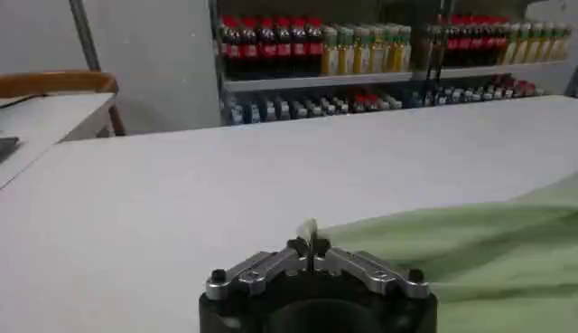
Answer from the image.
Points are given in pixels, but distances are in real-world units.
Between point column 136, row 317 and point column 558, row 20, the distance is 2.72m.
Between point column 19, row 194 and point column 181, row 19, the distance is 1.47m.
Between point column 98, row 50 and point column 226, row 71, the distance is 0.81m.
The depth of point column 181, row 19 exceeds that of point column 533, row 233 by 1.27m.
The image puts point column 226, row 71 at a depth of 1.29m.
